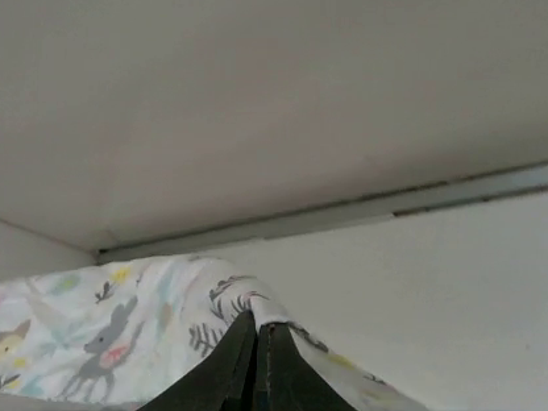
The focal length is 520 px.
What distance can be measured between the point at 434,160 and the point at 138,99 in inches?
11.73

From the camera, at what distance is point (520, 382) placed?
0.436 metres

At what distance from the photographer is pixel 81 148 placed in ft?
1.984

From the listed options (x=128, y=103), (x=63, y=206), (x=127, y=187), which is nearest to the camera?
(x=128, y=103)

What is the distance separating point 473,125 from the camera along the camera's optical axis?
474 mm

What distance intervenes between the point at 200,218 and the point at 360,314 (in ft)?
0.970

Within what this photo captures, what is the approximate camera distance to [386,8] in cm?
36.9

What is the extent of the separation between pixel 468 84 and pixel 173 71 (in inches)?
9.70

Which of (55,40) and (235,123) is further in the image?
(235,123)

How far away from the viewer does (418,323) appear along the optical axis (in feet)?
1.702

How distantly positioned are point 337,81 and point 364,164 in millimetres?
139

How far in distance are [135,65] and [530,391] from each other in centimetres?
44.0

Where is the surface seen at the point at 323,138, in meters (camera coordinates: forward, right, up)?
(0.527, 0.049, 0.065)

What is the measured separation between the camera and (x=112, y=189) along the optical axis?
2.290 feet

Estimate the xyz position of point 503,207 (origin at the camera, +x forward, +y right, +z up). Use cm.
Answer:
(51.5, 22.8, -0.2)

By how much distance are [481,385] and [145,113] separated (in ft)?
1.346

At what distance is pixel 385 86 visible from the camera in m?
0.441

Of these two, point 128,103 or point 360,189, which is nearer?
point 128,103

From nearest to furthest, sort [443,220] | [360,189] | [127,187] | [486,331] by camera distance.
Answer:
[486,331]
[443,220]
[360,189]
[127,187]

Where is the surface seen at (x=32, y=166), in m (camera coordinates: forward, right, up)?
(0.661, -0.303, 0.048)

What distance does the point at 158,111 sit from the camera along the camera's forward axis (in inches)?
20.41

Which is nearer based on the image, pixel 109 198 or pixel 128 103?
pixel 128 103

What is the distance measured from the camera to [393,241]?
0.577 m
